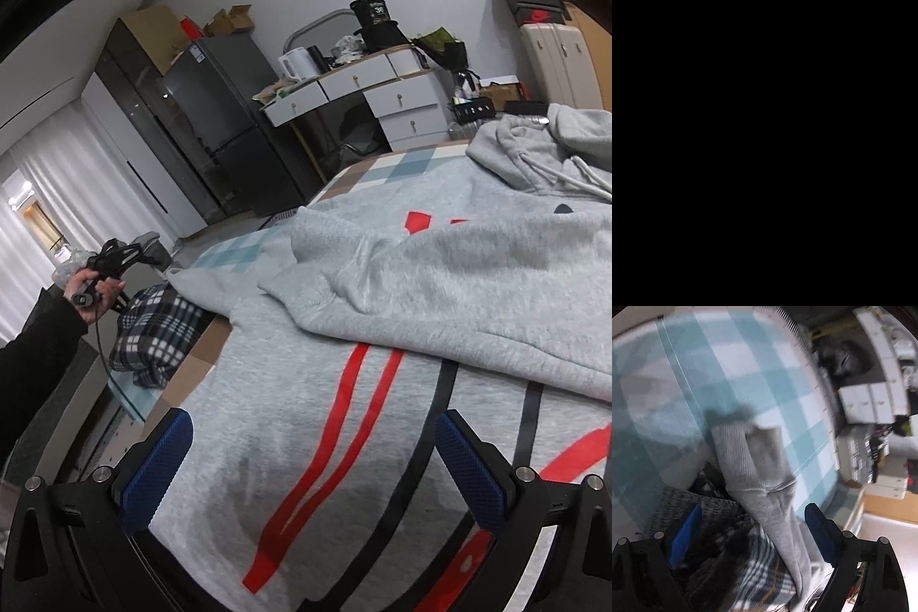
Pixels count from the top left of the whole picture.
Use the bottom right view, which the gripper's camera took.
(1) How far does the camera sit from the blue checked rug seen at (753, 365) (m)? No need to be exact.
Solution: I'd say 0.20 metres.
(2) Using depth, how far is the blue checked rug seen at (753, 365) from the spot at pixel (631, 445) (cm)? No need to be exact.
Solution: My estimate is 21 centimetres.
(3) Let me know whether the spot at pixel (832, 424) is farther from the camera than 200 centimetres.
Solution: no
